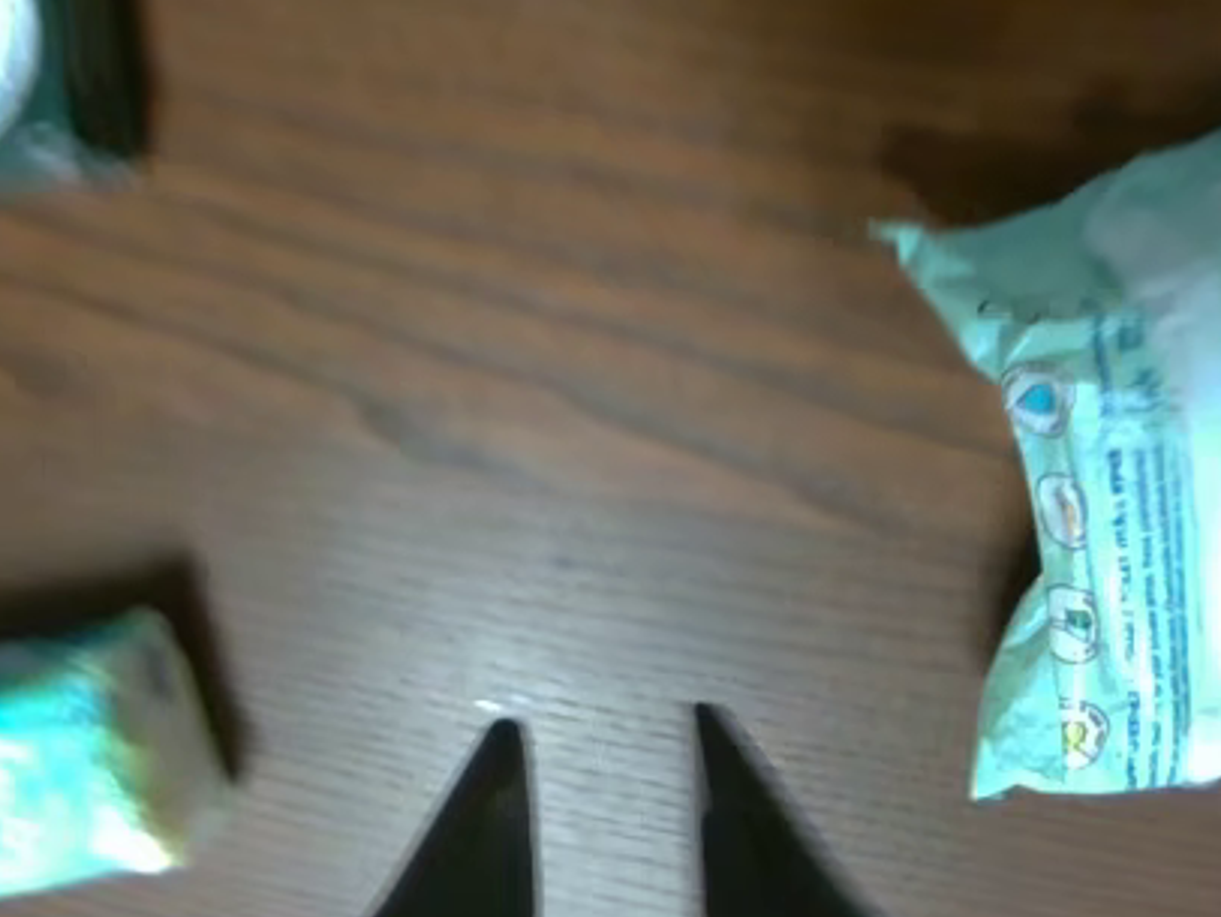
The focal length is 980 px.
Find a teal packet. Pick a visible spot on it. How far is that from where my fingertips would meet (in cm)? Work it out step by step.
Where the fingertips would meet: at (581, 798), depth ≈ 9.5 cm
Teal packet: at (1177, 311), depth ≈ 14.8 cm
Ahead = object depth - fingertip depth = 14.8 - 9.5 = 5.3 cm
Right of the fingertips ≈ 9.1 cm
Down from the fingertips ≈ -5.5 cm
Distance = sqrt(ahead^2 + right^2 + down^2) = sqrt(5.3^2 + 9.1^2 + (-5.5)^2) = 11.9 cm
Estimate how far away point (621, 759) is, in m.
0.213
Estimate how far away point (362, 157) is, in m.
0.198
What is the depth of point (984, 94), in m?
0.179
